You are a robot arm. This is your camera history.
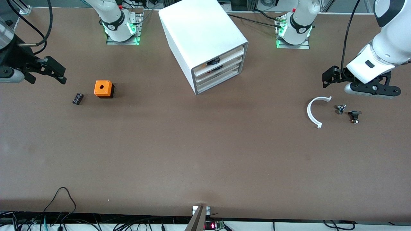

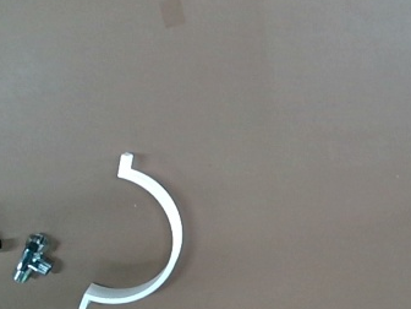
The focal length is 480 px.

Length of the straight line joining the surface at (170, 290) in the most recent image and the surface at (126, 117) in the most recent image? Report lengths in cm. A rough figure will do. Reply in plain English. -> Between the surface at (170, 290) in the most recent image and the surface at (126, 117) in the most recent image, the distance is 21 cm.
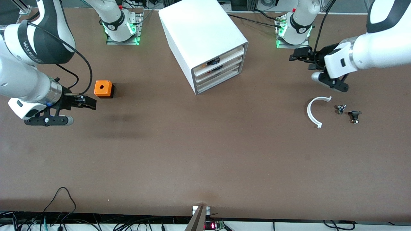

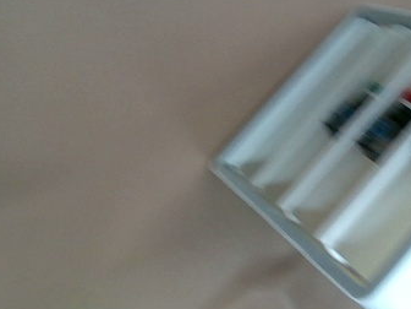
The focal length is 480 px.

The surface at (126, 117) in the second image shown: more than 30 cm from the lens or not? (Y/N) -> Y
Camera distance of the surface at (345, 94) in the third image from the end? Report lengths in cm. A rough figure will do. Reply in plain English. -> Along the camera's viewing axis, the surface at (345, 94) in the third image from the end is 52 cm out.
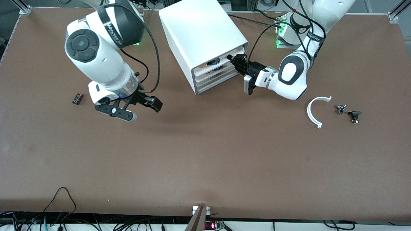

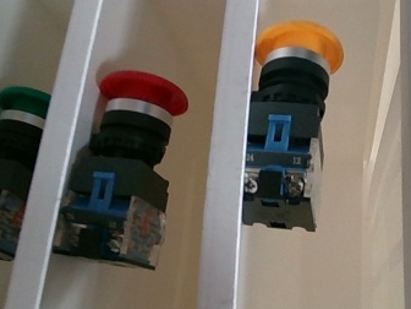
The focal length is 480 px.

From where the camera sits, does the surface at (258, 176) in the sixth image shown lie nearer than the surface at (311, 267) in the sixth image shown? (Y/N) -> Y
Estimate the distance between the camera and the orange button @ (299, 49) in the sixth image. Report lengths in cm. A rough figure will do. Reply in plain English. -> The depth of the orange button @ (299, 49) in the sixth image is 18 cm.
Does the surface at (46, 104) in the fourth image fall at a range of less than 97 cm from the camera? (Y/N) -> Y
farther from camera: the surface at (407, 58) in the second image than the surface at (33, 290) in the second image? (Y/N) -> N
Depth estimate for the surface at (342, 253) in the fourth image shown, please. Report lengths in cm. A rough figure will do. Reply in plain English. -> The surface at (342, 253) in the fourth image shown has a depth from the camera of 41 cm.
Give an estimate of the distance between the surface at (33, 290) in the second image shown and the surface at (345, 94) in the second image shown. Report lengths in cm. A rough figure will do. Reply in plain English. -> The estimated distance from the surface at (345, 94) in the second image shown to the surface at (33, 290) in the second image shown is 44 cm.
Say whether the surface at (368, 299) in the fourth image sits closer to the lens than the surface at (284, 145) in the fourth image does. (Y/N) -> Y
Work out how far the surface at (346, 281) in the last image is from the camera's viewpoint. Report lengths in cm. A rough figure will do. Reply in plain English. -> From where the picture was taken, the surface at (346, 281) in the last image is about 32 cm away.
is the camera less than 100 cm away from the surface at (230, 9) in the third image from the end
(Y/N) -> Y
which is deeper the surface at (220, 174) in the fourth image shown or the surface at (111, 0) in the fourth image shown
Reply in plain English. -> Ranking the surface at (220, 174) in the fourth image shown and the surface at (111, 0) in the fourth image shown by depth, the farther comes out as the surface at (220, 174) in the fourth image shown.
